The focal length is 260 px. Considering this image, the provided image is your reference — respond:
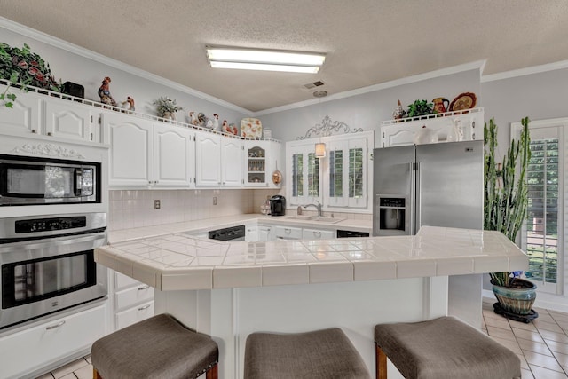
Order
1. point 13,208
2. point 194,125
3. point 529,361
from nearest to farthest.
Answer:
point 13,208
point 529,361
point 194,125

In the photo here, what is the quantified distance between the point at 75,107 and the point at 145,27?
2.80 feet

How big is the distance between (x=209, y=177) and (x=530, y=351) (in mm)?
3474

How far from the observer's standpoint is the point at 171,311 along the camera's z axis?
1.17 m

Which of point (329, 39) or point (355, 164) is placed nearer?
point (329, 39)

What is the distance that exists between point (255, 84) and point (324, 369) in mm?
3009

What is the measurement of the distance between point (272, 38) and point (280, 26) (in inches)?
7.0

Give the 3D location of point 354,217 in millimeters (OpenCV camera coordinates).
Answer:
(947, 381, 3439)

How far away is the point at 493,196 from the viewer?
2719mm

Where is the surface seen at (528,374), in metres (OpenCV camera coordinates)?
(1.74, 1.31, 1.82)

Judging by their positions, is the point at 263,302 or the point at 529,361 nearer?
the point at 263,302

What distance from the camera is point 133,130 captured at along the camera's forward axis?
2.46 metres

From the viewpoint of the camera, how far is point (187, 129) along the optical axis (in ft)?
9.78

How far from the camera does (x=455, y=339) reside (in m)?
0.98

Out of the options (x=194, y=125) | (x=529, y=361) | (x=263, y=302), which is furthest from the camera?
(x=194, y=125)

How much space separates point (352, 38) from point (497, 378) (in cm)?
231

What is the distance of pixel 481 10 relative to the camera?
1.83 meters

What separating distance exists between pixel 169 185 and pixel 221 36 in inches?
61.4

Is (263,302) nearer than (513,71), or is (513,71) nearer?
(263,302)

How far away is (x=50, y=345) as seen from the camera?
5.81 ft

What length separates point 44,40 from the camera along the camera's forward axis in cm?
212

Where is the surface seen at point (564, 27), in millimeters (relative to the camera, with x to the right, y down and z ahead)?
(2264, -1309, 2066)

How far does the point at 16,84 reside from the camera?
69.6 inches
